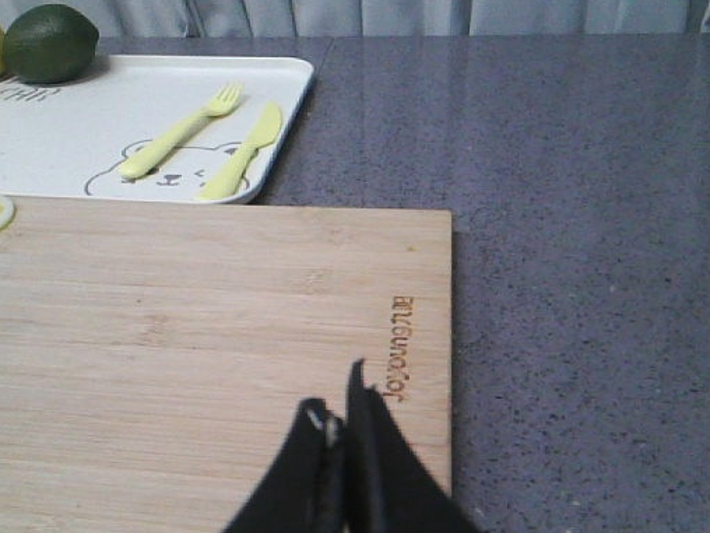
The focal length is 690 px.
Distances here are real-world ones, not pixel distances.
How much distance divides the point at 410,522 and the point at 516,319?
0.290 meters

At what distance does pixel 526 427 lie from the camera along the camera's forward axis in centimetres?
30.0

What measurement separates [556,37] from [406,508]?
0.706 metres

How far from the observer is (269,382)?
301mm

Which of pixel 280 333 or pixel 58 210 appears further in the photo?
pixel 58 210

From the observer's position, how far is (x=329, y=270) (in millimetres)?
366

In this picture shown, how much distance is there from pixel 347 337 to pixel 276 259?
7.6cm

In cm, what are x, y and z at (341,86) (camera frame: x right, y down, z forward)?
(-1.2, -16.3, 62.0)

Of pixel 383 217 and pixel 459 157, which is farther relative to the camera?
pixel 459 157

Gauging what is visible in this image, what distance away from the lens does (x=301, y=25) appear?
0.729 metres

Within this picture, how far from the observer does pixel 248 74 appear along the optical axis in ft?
2.089

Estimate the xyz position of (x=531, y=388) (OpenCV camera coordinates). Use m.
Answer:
(0.080, 0.055, 0.318)

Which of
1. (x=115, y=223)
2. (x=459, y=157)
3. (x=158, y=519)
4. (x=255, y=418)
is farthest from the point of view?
(x=459, y=157)

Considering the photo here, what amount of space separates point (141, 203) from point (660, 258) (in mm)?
309

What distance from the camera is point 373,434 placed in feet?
0.316

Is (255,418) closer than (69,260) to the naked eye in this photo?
Yes

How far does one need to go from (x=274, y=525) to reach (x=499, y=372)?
26.2cm

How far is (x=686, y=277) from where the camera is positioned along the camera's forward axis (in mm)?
381

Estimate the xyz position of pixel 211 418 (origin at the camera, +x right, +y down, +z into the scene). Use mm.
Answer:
(-60, 63, 286)

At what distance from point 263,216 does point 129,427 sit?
0.166 meters

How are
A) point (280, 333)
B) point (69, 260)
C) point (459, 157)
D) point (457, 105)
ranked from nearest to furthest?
point (280, 333) < point (69, 260) < point (459, 157) < point (457, 105)

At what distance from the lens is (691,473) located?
280 millimetres

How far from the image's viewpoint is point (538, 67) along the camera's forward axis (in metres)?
0.639
